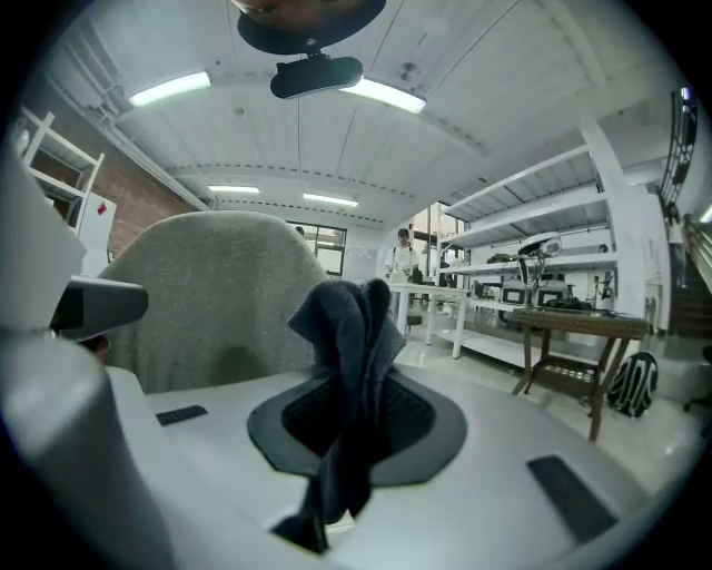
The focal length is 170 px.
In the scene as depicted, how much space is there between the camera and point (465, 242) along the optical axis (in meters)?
2.057

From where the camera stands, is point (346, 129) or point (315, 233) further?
point (315, 233)

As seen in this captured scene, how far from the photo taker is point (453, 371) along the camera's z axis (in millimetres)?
1320

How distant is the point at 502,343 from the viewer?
145.2 centimetres

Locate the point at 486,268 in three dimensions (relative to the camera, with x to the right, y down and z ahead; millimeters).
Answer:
(1289, -112, 1497)

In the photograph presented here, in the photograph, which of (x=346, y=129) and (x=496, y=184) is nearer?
(x=496, y=184)

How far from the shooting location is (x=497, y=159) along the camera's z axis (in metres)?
1.888

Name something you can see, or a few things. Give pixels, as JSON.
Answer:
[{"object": "backpack", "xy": [629, 384]}, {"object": "wooden table", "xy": [579, 335]}, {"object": "cloth", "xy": [353, 357]}]

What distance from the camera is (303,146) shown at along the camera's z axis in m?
2.287

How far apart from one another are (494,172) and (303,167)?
3.553 m

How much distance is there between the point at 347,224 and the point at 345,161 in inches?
92.63

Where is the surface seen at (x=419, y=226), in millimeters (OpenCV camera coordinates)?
(2317, -2087, 6260)

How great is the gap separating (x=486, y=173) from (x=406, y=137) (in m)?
1.633

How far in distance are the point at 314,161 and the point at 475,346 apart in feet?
12.264

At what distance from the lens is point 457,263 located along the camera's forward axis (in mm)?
2119

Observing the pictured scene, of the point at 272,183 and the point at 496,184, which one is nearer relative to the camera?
the point at 496,184

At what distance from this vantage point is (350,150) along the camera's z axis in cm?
239.4

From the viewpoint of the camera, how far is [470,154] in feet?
6.614
